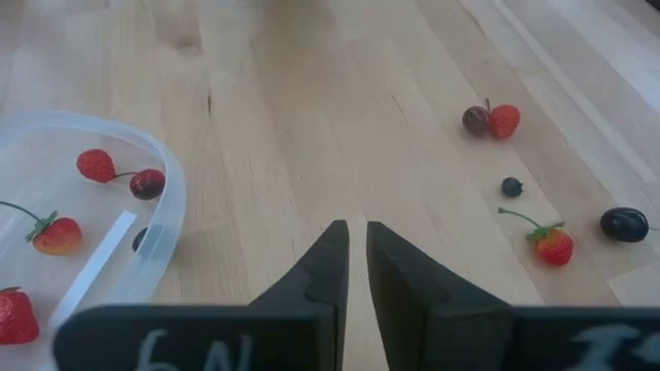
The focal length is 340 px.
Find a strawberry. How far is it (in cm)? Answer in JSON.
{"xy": [19, 326], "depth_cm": 20.7}
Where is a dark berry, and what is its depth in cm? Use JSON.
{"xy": [147, 180], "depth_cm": 24.9}
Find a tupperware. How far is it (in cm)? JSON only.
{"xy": [108, 273], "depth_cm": 23.6}
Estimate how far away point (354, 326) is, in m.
0.221
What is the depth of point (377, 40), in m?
0.350
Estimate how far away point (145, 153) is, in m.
0.291
